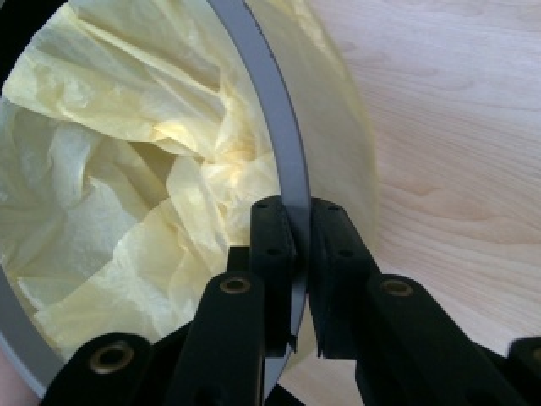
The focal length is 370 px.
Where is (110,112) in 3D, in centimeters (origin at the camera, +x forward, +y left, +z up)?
(21.3, 9.4, 5.3)

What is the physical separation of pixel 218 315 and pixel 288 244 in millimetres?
25

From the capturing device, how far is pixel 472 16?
327 mm

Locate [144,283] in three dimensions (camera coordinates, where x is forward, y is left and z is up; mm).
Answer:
(216, 75, -48)

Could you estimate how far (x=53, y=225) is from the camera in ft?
0.762

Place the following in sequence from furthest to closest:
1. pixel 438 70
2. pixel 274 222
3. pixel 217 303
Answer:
pixel 438 70, pixel 274 222, pixel 217 303

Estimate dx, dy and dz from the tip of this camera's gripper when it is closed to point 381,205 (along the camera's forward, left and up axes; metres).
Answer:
(0.251, -0.102, 0.004)

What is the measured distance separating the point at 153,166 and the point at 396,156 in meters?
0.231

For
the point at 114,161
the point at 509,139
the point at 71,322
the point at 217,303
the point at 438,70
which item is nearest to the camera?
the point at 217,303

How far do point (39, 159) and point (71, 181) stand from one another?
0.91 inches

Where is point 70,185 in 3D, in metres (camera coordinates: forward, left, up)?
(0.232, 0.128, 0.011)

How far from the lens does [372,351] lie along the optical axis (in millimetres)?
68

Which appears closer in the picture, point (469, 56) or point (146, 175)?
point (146, 175)

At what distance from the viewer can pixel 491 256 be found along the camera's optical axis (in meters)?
0.324

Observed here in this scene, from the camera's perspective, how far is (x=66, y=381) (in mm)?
50

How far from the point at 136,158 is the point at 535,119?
12.55 inches

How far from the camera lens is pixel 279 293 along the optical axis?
0.079 meters

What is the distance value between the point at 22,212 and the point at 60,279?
0.157ft

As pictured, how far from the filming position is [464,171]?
332 mm

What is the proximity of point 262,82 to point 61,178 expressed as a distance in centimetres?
18.8

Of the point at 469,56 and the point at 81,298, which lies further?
the point at 469,56

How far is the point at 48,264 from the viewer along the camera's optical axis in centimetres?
22.8

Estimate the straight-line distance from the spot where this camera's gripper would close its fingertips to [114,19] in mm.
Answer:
157

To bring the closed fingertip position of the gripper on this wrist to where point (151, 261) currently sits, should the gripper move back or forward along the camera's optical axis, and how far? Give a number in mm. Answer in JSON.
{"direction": "forward", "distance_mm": 107}

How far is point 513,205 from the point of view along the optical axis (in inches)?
12.43

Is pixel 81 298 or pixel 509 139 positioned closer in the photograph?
pixel 81 298

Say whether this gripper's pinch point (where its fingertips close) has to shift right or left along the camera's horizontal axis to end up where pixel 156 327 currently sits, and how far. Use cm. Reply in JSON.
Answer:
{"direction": "left", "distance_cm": 7.2}
